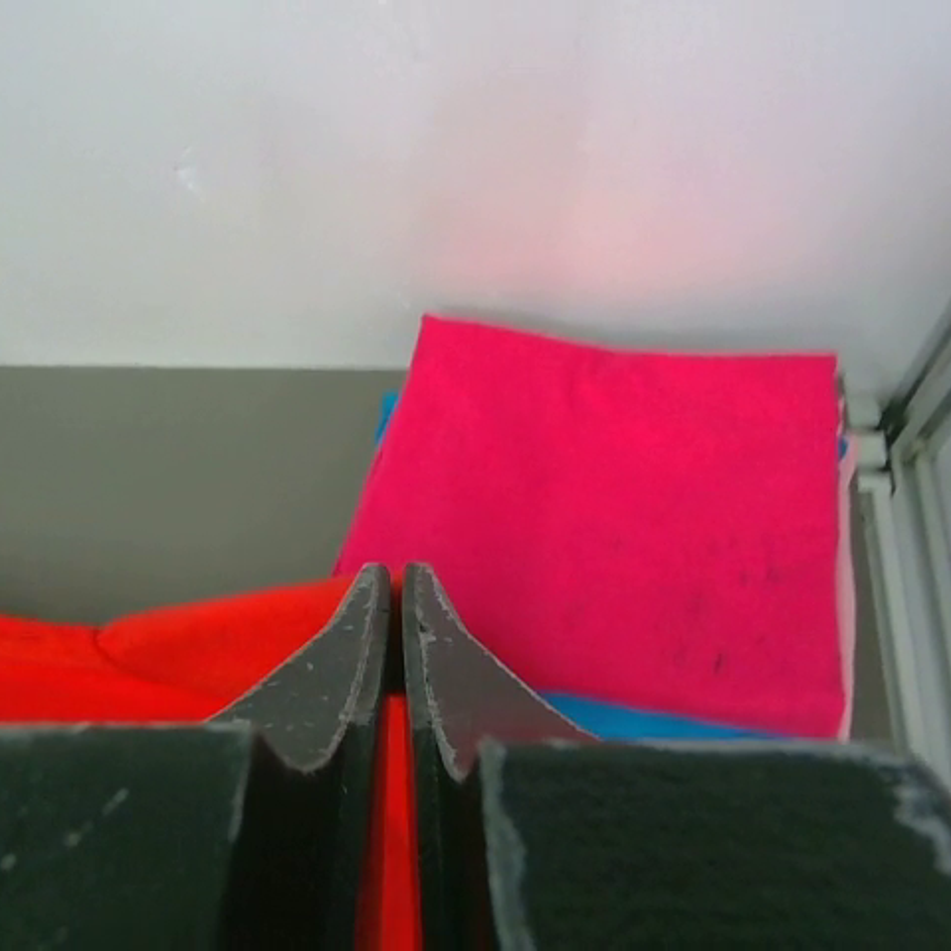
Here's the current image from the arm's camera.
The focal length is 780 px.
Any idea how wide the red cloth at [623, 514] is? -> Approximately 0.233 m.
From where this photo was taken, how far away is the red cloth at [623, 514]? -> That's 0.384 m.
